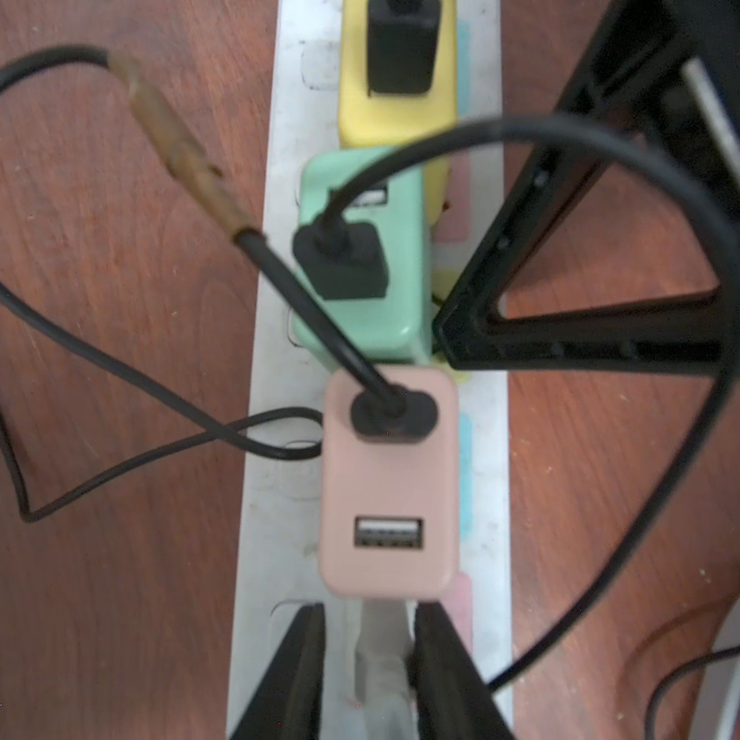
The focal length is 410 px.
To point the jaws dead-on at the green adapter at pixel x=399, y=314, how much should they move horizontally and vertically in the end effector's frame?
Aligning the claw with the green adapter at pixel x=399, y=314 in the gripper's own frame takes 0.4 cm right and 6.2 cm up.
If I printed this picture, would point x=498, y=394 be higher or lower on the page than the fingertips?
Point x=498, y=394 is higher in the picture.
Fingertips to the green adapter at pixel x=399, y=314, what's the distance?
The green adapter at pixel x=399, y=314 is 6.3 cm away.
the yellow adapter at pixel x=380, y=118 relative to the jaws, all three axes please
Approximately 0.1 cm right, 9.3 cm up and 3.9 cm forward.
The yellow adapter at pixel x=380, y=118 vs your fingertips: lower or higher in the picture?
The yellow adapter at pixel x=380, y=118 is higher in the picture.
